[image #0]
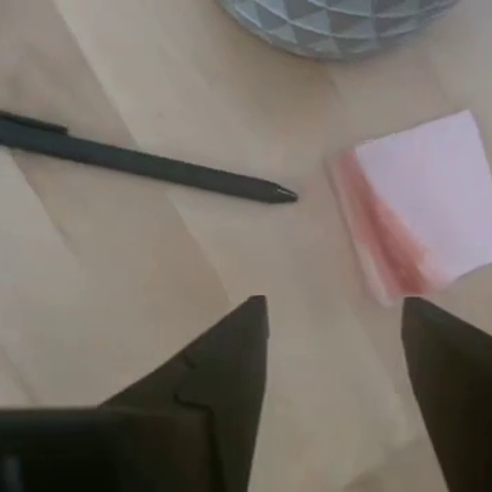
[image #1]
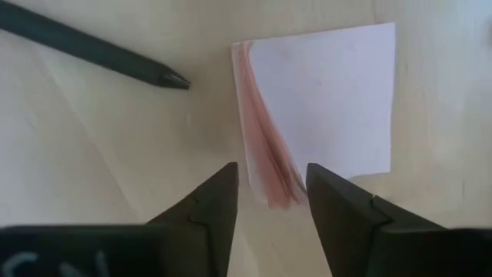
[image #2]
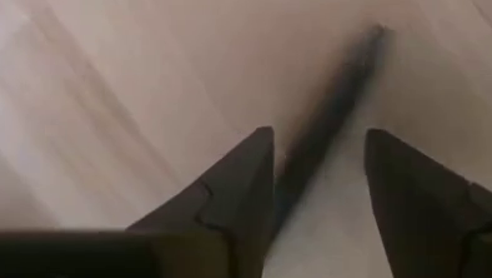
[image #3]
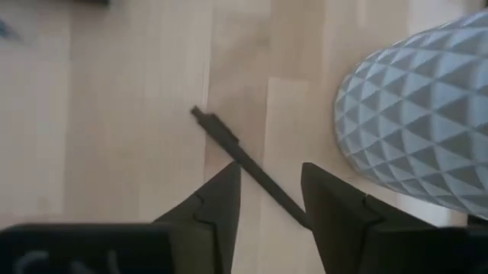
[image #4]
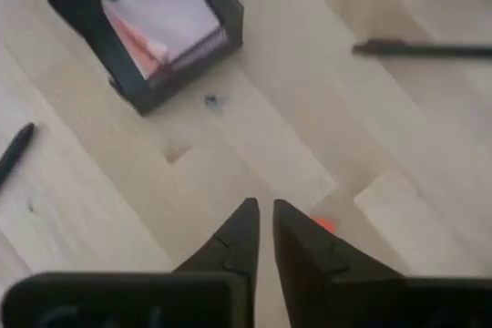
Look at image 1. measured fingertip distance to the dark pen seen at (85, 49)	3.5 in.
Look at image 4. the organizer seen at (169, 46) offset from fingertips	Left 2.4 in, up 2.4 in, forward 5.8 in.
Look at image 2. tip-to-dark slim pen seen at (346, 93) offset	Right 0.3 in, up 0.5 in, forward 0.3 in.
